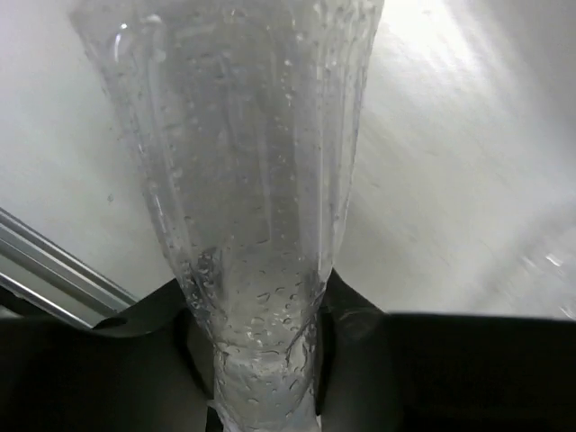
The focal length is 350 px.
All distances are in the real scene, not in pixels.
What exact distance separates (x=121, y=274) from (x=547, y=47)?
0.694 feet

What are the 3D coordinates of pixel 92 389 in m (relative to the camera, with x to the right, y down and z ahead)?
(-0.029, 0.026, 0.053)

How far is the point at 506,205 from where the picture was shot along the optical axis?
0.498ft

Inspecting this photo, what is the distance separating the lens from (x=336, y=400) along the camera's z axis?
0.246 ft

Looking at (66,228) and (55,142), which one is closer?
(55,142)

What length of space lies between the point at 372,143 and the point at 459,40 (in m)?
0.045

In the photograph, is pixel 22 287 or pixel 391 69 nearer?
pixel 391 69

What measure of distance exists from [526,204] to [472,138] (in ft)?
0.138

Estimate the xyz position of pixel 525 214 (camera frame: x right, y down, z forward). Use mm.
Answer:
(107, -2, 153)

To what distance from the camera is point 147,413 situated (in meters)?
0.070

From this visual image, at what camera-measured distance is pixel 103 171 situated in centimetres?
15.8

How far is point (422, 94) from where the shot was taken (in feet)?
0.429

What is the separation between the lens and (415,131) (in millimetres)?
138

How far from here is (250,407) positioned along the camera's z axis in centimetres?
11.1

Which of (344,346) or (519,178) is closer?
(344,346)

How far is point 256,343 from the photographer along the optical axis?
3.91 inches

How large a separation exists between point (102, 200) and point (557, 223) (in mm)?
208
